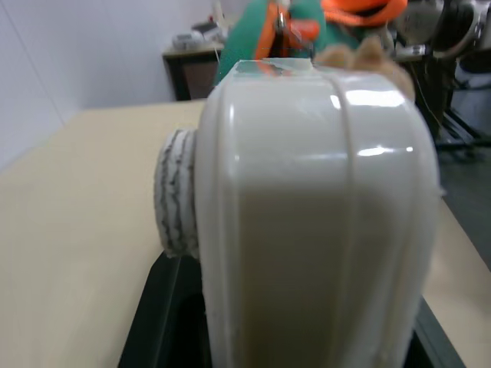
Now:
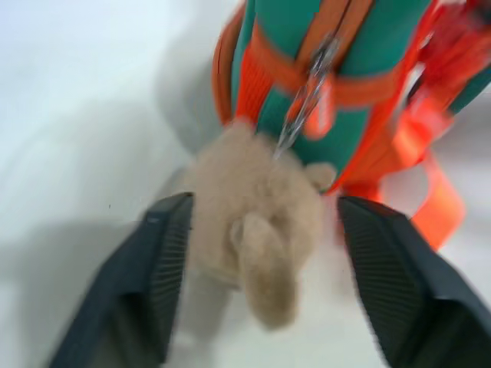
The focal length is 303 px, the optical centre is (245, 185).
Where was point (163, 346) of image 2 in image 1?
on the gripper
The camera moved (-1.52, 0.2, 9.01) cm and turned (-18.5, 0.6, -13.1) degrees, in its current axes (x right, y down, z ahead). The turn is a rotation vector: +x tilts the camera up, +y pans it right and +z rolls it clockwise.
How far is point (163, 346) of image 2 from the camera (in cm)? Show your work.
Same point in image 1: it moves with the camera, so can't triangulate
Depth ≈ 6.9 cm
